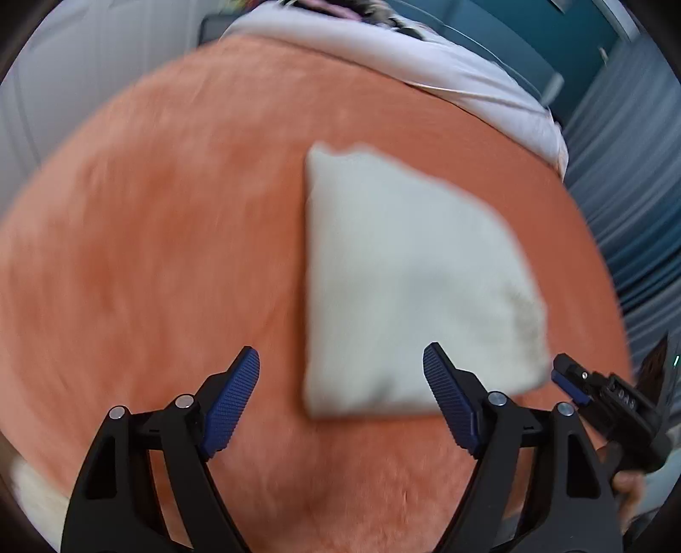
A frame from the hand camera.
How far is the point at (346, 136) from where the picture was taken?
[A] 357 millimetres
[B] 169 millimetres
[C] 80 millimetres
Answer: A
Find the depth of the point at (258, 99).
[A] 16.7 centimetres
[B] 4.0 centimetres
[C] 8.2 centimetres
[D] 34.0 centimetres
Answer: D
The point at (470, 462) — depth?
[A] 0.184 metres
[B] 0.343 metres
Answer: A
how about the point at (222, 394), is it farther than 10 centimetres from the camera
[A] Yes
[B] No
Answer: B
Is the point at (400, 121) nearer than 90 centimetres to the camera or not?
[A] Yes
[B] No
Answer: A
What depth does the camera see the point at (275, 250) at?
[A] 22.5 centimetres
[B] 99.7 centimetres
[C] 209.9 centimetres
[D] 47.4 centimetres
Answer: A
